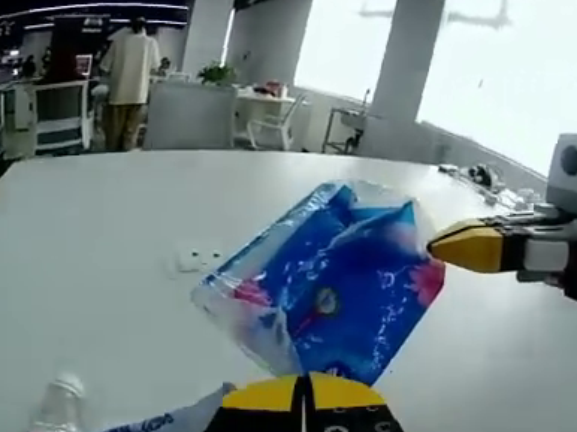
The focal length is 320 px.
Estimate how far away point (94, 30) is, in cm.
206.9
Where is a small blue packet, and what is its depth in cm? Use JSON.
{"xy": [329, 290], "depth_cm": 16.3}
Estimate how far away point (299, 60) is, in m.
4.198
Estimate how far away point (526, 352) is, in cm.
38.8
